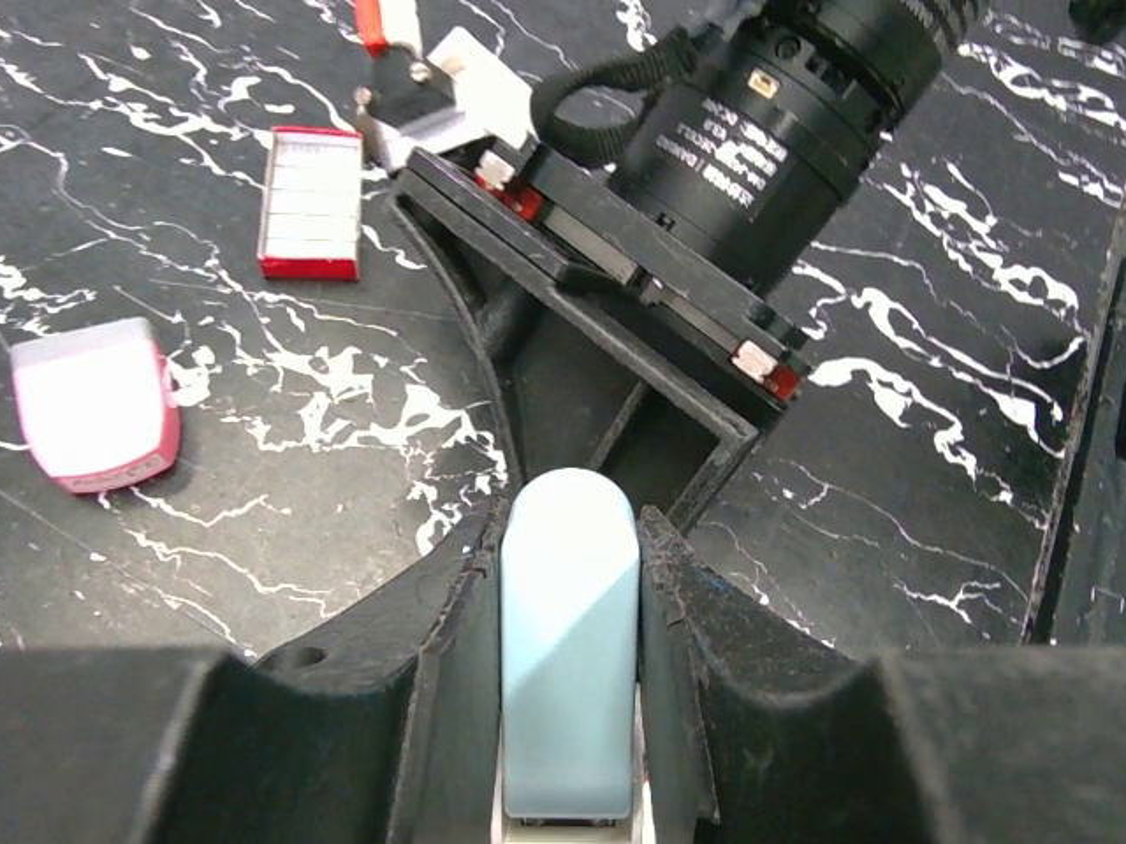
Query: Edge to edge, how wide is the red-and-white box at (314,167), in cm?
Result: 4 cm.
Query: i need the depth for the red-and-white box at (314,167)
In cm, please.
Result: 32 cm.
